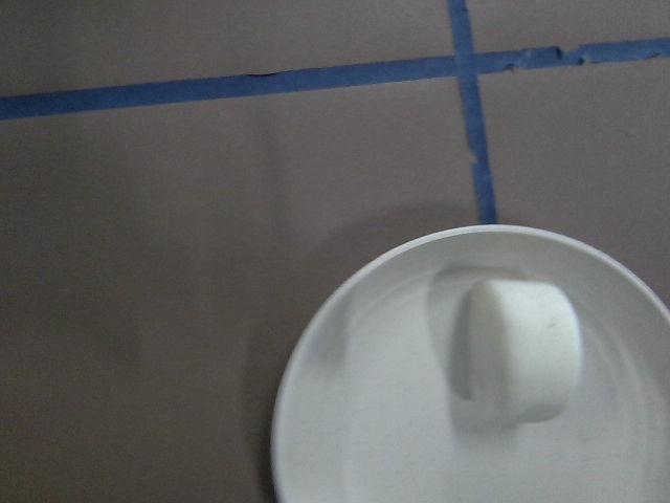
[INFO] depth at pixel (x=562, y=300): 21 cm
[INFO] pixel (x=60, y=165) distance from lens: 22 cm
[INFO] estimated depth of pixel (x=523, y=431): 23 cm
